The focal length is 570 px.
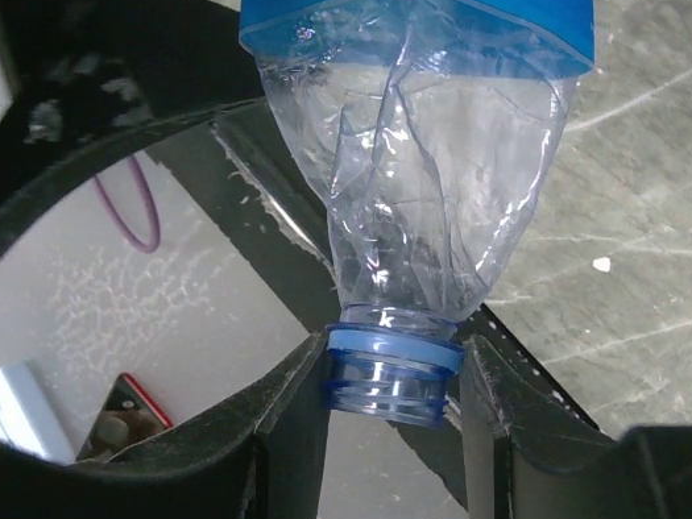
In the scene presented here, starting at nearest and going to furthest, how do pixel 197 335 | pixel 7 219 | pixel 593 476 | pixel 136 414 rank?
pixel 593 476, pixel 7 219, pixel 197 335, pixel 136 414

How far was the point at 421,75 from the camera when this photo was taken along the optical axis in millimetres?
128

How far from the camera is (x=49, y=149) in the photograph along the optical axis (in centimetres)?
16.0

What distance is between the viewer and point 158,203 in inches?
19.72

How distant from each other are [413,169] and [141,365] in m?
0.488

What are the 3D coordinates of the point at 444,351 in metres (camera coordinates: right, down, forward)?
(0.021, 0.020, 0.120)

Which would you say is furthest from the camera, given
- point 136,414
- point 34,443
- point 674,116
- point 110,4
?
point 34,443

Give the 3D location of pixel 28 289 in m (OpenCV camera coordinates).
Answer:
(-0.322, 0.031, 0.629)

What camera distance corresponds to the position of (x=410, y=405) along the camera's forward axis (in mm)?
120

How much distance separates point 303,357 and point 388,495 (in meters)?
0.345

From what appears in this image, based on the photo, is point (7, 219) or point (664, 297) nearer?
point (7, 219)

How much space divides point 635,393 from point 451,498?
155mm

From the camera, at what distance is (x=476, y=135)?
0.433 ft

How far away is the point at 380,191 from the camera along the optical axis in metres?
0.125

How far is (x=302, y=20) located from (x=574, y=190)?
0.775 feet

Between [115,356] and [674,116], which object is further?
[115,356]

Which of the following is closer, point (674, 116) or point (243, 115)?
point (674, 116)

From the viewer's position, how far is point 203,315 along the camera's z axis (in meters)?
0.497

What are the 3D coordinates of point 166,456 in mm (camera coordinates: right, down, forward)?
(-21, 24, 71)

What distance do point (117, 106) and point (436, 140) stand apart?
0.094 metres

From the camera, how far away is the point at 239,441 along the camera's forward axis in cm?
7.7

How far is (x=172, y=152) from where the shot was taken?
477 millimetres

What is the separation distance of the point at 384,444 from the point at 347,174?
1.096 ft
